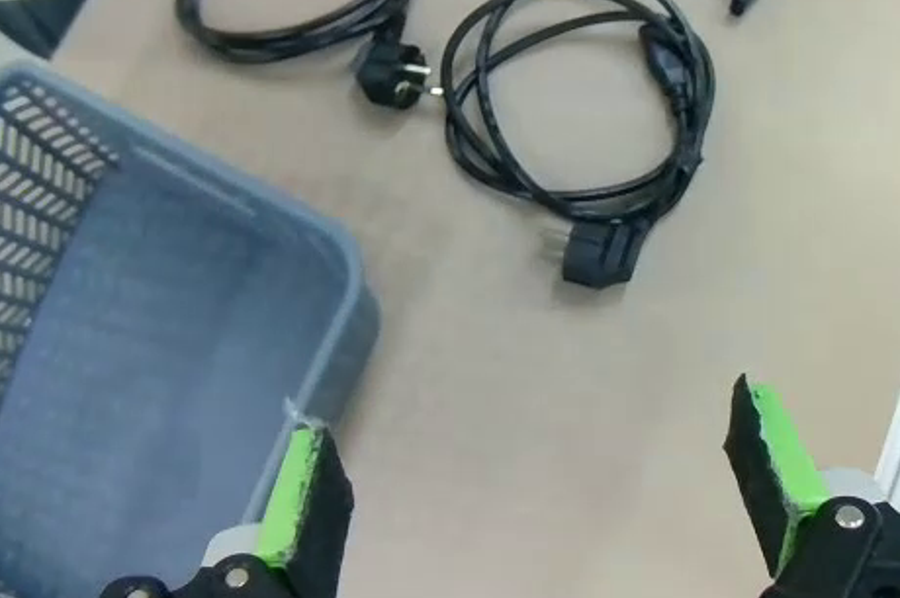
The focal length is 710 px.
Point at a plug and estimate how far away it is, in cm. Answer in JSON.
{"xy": [601, 251], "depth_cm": 36.6}
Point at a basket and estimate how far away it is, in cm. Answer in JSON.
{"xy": [141, 313], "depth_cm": 36.4}
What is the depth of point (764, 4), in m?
0.440
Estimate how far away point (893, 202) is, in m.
0.420
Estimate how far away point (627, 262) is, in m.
0.372
